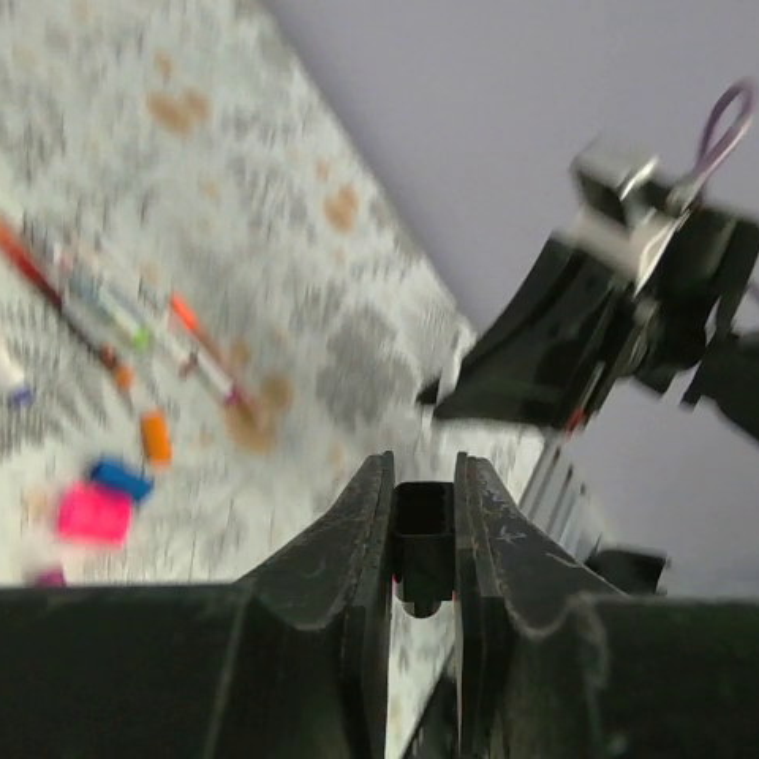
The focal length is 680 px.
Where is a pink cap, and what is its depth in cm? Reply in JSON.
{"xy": [92, 509], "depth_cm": 34.3}
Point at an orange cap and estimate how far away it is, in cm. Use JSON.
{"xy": [157, 449], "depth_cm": 39.4}
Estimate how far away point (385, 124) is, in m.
0.76
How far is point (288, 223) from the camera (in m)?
0.60
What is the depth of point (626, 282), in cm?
37.5
